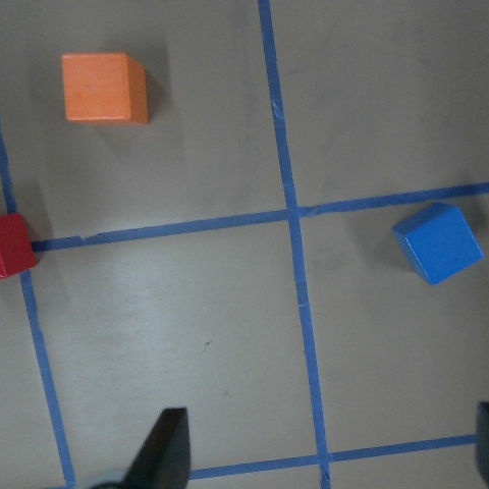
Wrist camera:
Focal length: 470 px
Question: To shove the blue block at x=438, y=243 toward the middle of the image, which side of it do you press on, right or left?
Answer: right

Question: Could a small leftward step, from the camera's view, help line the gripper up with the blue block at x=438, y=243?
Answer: no

